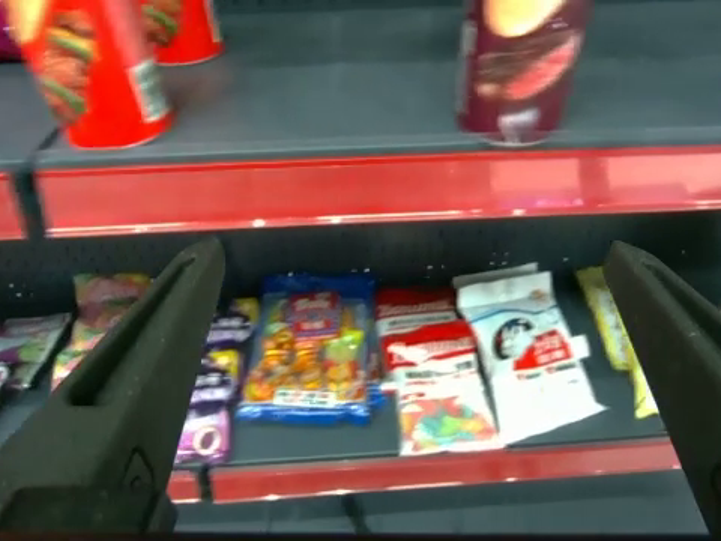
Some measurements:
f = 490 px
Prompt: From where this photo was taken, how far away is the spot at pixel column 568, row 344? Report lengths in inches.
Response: about 25.7 in

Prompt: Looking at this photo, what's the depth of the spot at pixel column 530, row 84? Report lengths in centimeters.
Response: about 27.7 cm

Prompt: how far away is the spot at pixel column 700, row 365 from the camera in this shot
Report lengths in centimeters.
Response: about 9.3 cm

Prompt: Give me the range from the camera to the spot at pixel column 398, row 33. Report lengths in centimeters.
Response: about 46.9 cm

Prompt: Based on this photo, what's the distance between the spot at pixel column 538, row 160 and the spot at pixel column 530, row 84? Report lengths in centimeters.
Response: about 4.6 cm

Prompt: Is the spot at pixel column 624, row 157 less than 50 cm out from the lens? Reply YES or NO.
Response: YES

